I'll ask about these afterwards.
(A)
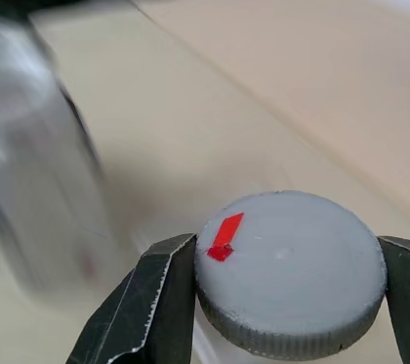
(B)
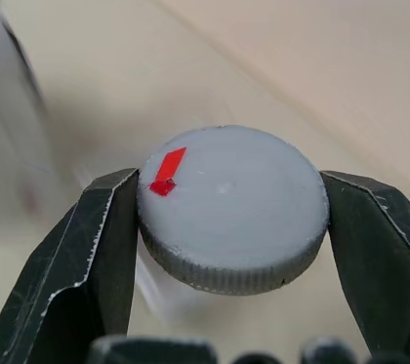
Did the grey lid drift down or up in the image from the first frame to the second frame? Up
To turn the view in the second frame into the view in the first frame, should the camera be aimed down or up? Up
